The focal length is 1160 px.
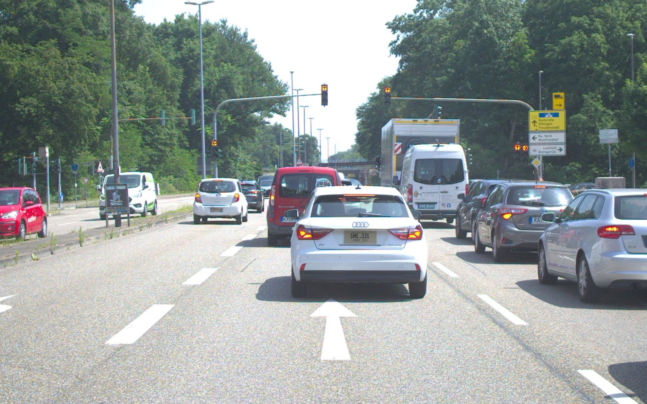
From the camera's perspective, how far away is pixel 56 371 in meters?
9.03

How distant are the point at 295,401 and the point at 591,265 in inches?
281

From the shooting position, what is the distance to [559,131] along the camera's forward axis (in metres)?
61.0

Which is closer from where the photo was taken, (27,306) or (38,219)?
(27,306)

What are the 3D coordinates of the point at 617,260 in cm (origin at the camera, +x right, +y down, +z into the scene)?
(344, 68, 1366)

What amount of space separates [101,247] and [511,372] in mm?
16460

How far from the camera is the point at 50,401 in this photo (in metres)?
7.85

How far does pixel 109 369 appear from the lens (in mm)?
9170

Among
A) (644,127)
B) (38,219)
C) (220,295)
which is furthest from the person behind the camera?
(644,127)

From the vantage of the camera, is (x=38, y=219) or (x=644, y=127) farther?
(x=644, y=127)

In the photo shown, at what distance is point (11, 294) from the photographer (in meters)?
14.6

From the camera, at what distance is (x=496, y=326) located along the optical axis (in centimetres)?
1186

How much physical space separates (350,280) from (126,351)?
443cm

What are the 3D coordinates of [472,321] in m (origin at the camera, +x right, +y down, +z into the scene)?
(1.58, 1.26, 12.34)

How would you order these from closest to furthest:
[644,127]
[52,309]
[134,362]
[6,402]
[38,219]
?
[6,402] < [134,362] < [52,309] < [38,219] < [644,127]

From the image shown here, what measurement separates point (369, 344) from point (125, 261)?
10.7m

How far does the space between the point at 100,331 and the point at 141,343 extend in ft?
2.74

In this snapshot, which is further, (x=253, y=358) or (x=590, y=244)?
(x=590, y=244)

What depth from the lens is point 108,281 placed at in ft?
55.0

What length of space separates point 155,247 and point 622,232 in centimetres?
1245

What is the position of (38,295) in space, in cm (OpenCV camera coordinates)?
(-359, 117, 1463)

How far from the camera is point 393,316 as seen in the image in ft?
42.1

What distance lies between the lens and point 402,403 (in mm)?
7824
